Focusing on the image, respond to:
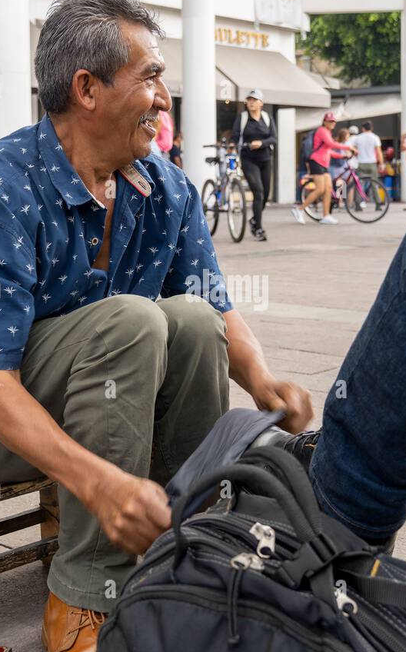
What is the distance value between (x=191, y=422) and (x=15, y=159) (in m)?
0.68

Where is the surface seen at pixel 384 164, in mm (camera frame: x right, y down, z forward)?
(4804, -4276, 28275)

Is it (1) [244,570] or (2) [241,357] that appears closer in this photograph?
(1) [244,570]

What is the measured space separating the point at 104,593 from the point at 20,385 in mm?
452

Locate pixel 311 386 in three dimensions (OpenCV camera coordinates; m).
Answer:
(0.49, 0.28, 4.88)

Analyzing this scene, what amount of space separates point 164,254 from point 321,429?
0.96 m

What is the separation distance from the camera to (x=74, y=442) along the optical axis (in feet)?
6.39

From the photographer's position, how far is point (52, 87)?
2328 millimetres

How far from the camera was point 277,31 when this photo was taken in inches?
1001

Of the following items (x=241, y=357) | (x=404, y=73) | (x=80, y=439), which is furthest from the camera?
(x=404, y=73)

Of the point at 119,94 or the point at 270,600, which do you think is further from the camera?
the point at 119,94

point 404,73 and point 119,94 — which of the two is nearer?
point 119,94

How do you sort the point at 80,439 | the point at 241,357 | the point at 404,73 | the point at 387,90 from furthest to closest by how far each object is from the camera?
the point at 387,90 → the point at 404,73 → the point at 241,357 → the point at 80,439

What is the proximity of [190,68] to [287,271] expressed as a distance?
781 cm

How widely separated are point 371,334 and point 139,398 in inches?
26.6

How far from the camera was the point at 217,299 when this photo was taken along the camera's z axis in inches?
102

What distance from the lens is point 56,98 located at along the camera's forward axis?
7.63ft

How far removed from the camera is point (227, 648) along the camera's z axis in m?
1.41

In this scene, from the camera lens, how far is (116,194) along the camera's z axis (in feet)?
7.98

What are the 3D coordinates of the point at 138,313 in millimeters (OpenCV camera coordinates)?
(-128, -25, 2128)

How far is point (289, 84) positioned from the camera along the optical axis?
25071 millimetres

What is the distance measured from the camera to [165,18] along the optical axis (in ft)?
71.9

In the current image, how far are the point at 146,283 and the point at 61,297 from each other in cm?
32
